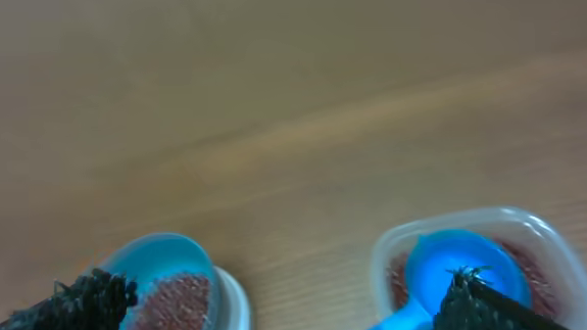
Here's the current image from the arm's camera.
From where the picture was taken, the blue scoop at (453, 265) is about 0.305 metres away.
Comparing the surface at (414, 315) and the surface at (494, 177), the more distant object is the surface at (494, 177).
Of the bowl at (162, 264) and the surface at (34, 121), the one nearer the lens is the bowl at (162, 264).
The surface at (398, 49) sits 0.481 metres from the camera.
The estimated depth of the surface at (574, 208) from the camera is 0.350 metres.
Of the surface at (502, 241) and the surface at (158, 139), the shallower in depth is the surface at (502, 241).
